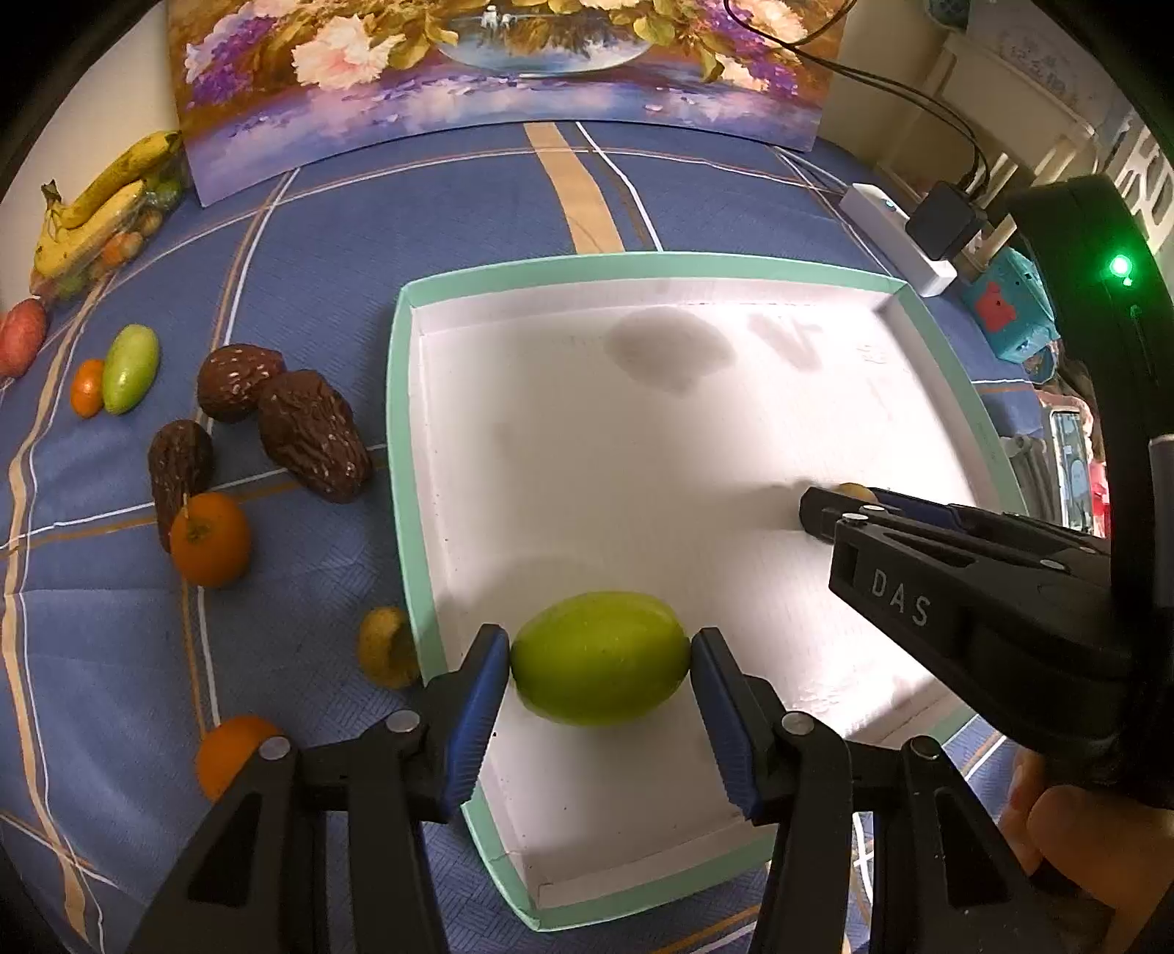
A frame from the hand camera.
Scanning the picture left to right like English text, which would you reach first, the green oval fruit seen at (596, 657) or the small orange fruit seen at (210, 531)? Answer: the small orange fruit
Which direction should a lid resting on the green oval fruit seen at (596, 657) be shifted in the image to cover the small orange fruit seen at (210, 531) instead, right or left? Answer: left
